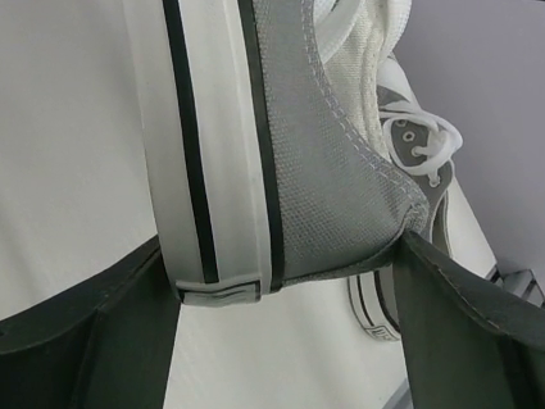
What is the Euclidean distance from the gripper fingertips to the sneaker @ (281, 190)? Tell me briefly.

The straight-line distance between the gripper tips and the sneaker @ (281, 190) is 4.1 centimeters.

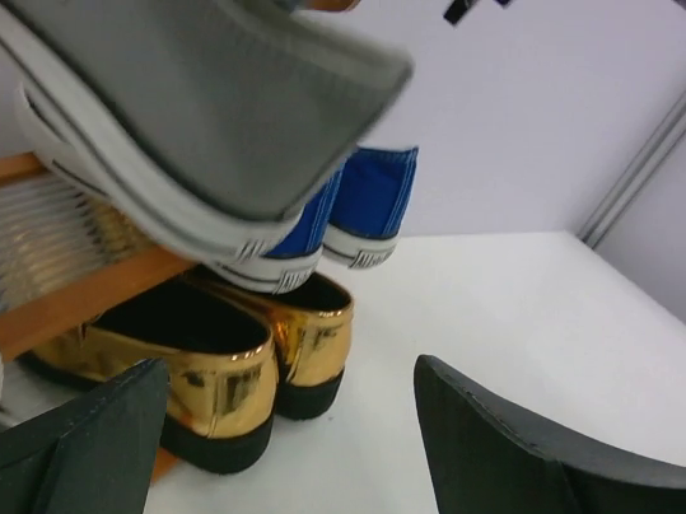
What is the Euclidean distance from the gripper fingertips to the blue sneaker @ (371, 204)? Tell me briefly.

The straight-line distance between the gripper tips and the blue sneaker @ (371, 204) is 17.2 centimeters.

